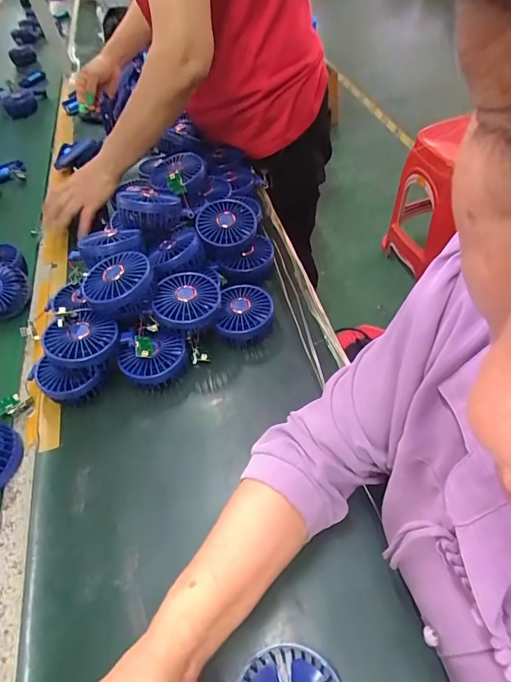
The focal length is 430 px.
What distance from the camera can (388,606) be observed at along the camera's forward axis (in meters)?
0.39

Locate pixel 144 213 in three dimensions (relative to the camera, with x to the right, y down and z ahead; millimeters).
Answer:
(-149, -172, 576)

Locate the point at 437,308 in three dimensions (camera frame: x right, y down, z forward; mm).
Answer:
(112, -20, 263)

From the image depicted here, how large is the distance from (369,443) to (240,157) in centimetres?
66.1

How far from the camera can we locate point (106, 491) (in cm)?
47.5

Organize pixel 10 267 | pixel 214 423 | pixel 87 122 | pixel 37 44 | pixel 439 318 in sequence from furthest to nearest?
pixel 37 44 > pixel 87 122 > pixel 10 267 > pixel 214 423 > pixel 439 318

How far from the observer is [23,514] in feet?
1.53

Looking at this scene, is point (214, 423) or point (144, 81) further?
point (144, 81)

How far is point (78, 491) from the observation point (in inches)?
18.65

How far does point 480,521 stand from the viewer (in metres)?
0.21

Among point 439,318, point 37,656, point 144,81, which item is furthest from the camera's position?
point 144,81

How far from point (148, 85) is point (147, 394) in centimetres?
42.5

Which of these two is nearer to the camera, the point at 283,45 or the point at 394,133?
the point at 283,45

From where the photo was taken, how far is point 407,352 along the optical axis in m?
0.28

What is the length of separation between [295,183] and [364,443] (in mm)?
728

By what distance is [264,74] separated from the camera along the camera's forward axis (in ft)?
2.45

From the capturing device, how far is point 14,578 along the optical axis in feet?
1.39

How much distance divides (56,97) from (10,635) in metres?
1.21

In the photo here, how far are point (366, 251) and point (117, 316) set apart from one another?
1432mm

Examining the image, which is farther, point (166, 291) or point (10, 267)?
point (10, 267)

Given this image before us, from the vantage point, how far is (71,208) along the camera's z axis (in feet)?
2.45

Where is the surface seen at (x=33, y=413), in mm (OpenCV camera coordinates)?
(-278, 91, 536)

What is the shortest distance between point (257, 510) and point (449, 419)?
0.17 meters
